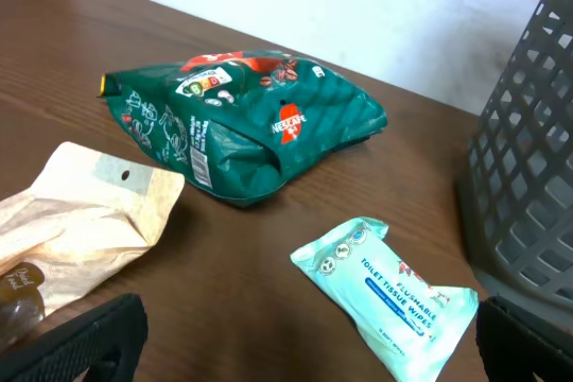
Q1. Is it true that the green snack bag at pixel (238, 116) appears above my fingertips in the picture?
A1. yes

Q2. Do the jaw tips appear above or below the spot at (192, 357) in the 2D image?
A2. above

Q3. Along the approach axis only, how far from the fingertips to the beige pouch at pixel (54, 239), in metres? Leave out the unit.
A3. 0.087

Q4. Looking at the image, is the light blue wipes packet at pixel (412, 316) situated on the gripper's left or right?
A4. right

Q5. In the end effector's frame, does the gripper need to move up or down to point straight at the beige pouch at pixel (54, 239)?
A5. down

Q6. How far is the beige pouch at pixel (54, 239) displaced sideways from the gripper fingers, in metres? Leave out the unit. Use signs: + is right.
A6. -0.141

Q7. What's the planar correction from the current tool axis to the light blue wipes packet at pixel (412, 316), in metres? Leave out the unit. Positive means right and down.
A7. (0.066, 0.096)

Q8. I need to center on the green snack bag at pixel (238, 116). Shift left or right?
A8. left

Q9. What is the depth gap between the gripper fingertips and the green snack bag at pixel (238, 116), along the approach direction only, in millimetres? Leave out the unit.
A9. 204

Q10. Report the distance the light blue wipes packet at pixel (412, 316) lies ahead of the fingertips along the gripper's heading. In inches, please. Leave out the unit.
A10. 3.6

